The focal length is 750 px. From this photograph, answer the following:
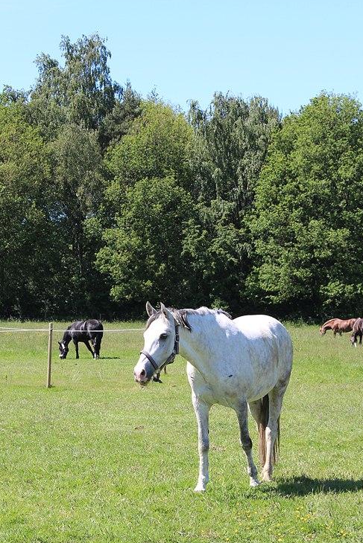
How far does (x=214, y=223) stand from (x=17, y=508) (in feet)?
156

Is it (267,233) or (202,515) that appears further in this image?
(267,233)

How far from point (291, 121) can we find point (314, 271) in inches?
457

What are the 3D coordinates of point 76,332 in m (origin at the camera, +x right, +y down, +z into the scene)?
(-4.10, 2.40, 29.34)

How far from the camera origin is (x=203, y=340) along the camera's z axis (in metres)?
8.64

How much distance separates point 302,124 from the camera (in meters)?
55.3

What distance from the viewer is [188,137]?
193 feet

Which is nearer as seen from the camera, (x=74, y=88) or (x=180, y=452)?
(x=180, y=452)

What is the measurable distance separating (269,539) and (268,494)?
165 centimetres

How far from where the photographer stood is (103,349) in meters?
31.1

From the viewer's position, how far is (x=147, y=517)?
7744 millimetres

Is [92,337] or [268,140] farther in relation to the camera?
[268,140]

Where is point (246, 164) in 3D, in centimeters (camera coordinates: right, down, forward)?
(478, -787, 5582)

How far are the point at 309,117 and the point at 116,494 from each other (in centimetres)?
4930

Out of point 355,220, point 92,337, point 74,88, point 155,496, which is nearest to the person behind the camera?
point 155,496

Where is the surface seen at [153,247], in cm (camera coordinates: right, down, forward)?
(-205, -175, 5469)

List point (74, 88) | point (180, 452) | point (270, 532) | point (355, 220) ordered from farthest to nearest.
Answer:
point (74, 88), point (355, 220), point (180, 452), point (270, 532)

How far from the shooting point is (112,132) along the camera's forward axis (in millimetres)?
60882

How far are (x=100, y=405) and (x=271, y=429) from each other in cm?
771

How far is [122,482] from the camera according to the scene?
371 inches

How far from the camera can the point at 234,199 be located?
5641 centimetres

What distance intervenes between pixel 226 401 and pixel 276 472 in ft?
5.42

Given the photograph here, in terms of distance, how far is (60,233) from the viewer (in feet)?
191
